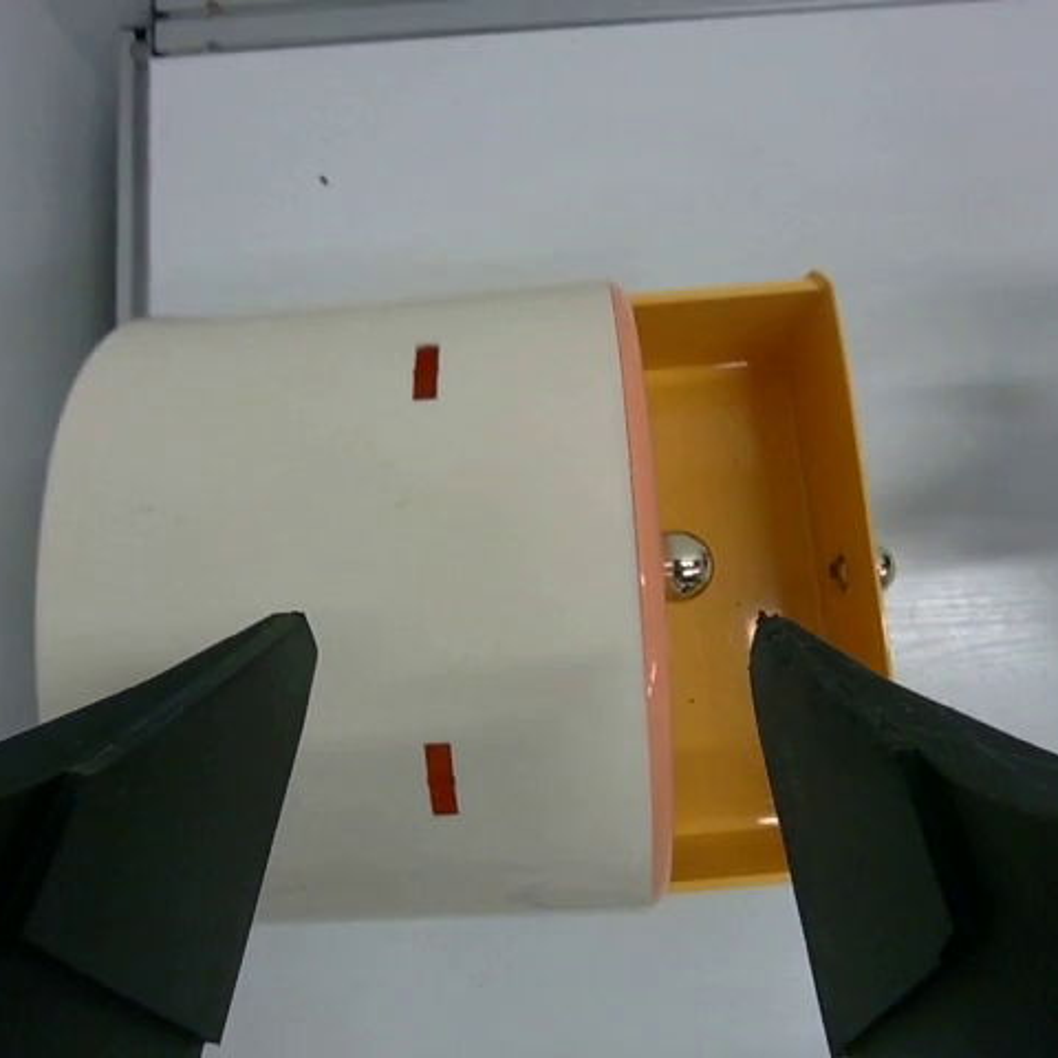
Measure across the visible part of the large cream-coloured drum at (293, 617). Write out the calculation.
True span ~ 16.7 cm
Endpoints: (38, 635), (660, 592)
Span in pixels = sqrt((660 - 38)**2 + (635 - 592)**2) = 623 px
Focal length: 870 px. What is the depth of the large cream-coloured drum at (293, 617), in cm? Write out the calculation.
Depth = focal length * true span / span in pixels = 870 * 16.7 / 623 = 23.3 cm
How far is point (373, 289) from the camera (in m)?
0.507
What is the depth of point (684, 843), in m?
0.348
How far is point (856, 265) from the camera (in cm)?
50.9
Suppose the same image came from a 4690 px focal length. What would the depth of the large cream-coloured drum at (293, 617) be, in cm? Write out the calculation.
Depth = focal length * true span / span in pixels = 4690 * 16.7 / 623 = 125.7 cm
